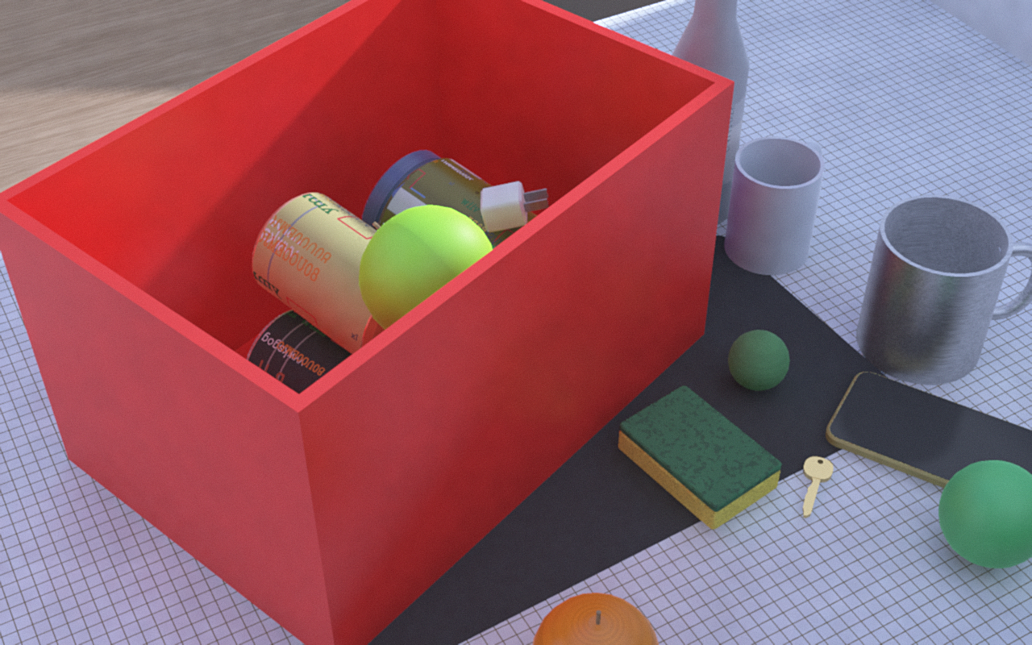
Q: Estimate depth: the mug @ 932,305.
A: about 951 mm
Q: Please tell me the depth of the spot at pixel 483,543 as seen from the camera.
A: about 894 mm
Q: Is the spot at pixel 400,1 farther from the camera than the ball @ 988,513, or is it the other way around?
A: the spot at pixel 400,1
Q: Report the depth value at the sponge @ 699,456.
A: about 916 mm
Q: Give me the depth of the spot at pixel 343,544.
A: about 765 mm
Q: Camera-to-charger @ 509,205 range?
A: about 896 mm
